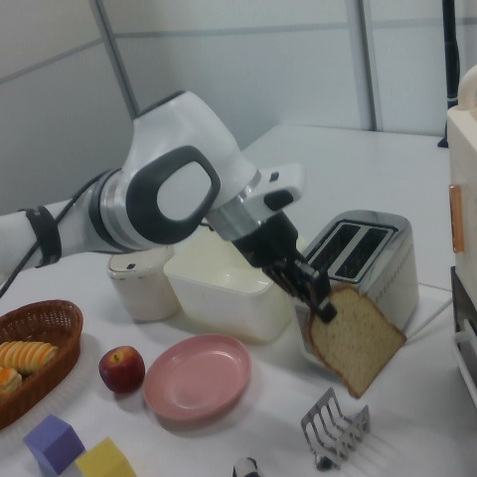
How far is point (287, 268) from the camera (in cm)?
74.9
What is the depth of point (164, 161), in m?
0.626
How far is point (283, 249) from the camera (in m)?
0.727
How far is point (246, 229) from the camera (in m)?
0.702
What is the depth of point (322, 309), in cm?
78.8
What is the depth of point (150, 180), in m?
0.610
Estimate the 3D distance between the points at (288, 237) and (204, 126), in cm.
17.0
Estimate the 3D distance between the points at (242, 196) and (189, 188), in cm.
8.1
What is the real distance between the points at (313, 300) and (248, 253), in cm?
10.7
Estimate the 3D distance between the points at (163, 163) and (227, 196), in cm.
9.1
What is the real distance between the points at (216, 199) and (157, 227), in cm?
9.2
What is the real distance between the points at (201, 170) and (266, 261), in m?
0.154
